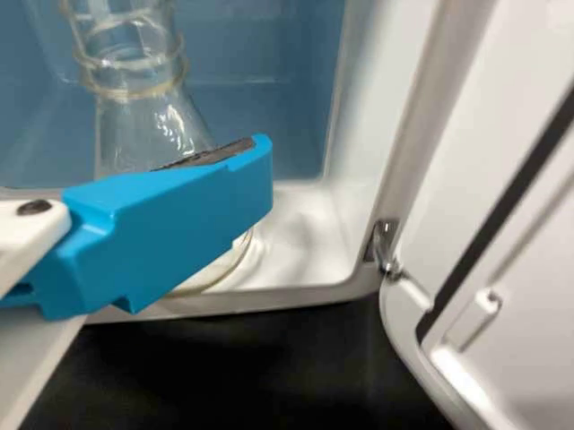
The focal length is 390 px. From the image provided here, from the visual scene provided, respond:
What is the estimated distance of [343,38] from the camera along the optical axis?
0.641ft

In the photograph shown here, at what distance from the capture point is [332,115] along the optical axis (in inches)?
8.83

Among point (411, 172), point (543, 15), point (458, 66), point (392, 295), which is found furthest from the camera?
point (392, 295)

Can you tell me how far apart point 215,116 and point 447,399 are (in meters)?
0.252

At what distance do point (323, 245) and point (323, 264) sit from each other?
0.014 meters

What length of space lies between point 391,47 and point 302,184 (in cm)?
13.2

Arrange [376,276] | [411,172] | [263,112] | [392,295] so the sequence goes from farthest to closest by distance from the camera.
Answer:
[263,112]
[376,276]
[392,295]
[411,172]

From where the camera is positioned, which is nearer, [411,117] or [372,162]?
[411,117]

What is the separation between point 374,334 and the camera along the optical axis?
224 mm

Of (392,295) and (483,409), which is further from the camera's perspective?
(392,295)

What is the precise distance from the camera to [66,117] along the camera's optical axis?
310 mm

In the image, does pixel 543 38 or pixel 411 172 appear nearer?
pixel 543 38

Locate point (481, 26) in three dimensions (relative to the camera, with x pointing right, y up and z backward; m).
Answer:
(0.057, 0.054, -0.113)

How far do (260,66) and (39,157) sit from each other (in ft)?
0.621

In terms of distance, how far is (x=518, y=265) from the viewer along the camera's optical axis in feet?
0.432

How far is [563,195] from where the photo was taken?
0.110 m

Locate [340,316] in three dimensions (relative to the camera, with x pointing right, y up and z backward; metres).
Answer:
(0.034, -0.060, -0.231)

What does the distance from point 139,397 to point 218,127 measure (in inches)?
7.71

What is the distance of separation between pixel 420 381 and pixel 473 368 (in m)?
0.041

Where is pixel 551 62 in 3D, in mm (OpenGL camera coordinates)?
(66, 38, -98)

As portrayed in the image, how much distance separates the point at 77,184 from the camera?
26.0 cm

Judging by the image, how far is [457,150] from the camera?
13.2cm

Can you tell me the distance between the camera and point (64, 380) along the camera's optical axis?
20.4cm
